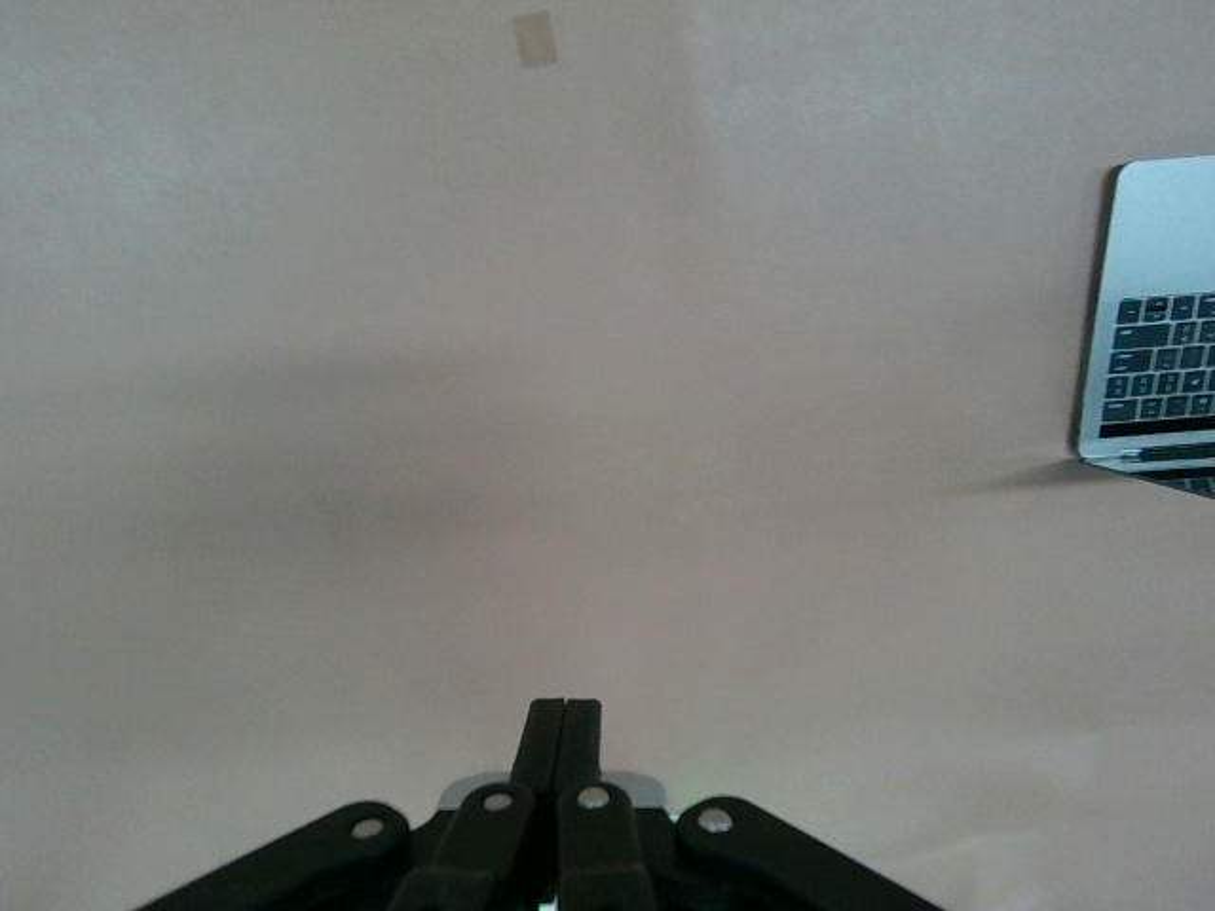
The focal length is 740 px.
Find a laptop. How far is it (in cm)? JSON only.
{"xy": [1145, 422], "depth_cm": 54.7}
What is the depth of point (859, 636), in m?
0.608
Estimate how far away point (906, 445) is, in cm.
55.4
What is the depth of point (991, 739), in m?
0.645
